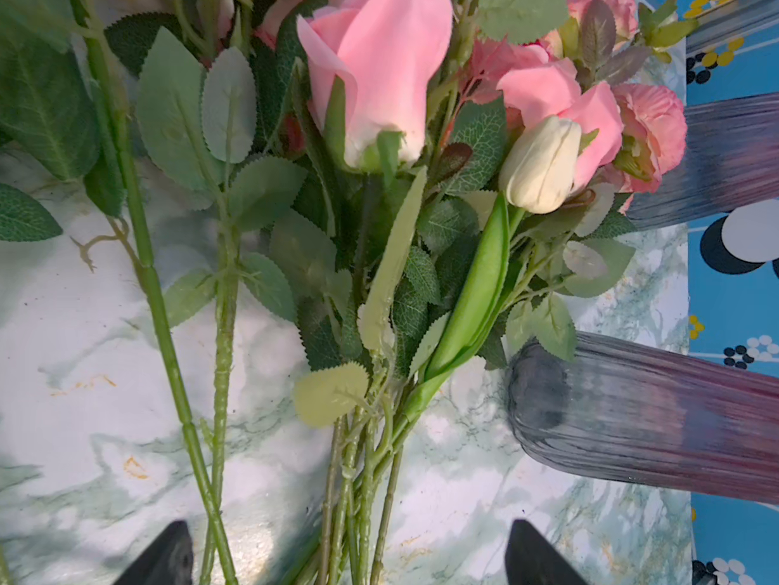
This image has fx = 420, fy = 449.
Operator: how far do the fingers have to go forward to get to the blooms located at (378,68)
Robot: 11.0 cm
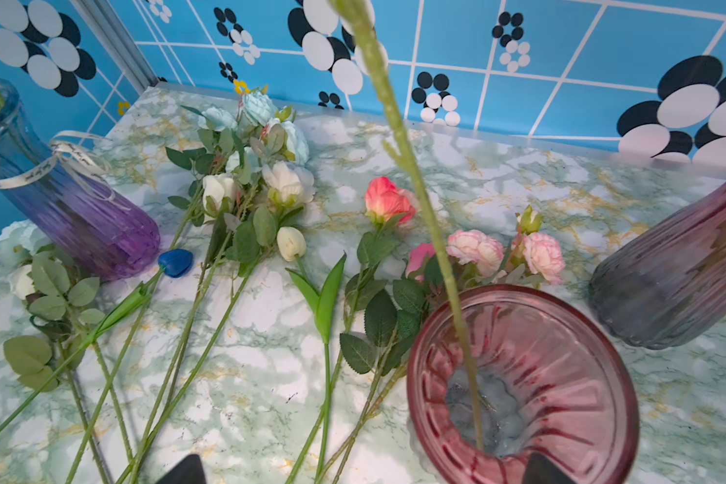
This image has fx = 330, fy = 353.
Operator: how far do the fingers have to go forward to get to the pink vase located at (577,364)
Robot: 6.6 cm
